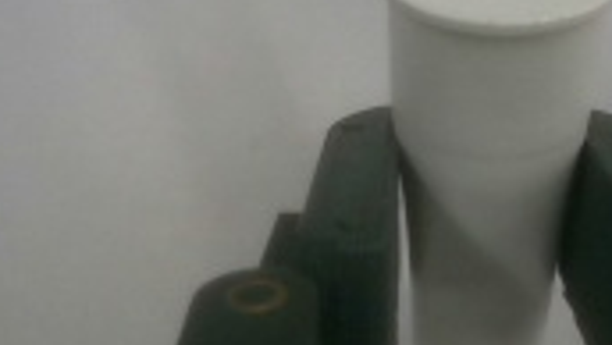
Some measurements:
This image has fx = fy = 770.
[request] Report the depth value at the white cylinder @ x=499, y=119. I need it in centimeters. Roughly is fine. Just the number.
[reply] 7
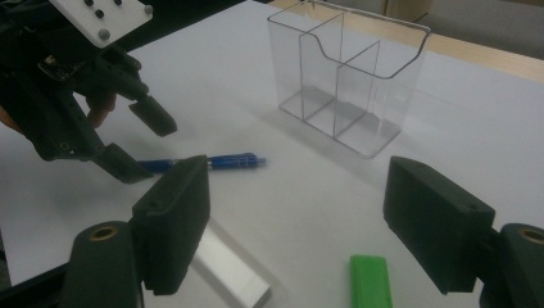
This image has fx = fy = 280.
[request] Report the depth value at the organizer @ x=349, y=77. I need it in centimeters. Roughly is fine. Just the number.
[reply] 22
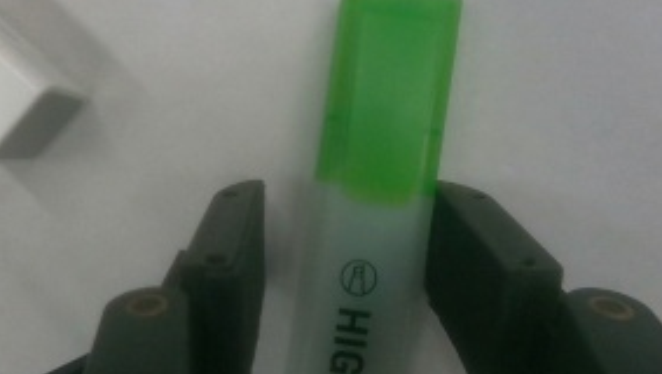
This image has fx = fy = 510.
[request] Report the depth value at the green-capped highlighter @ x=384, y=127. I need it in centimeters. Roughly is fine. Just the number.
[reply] 9
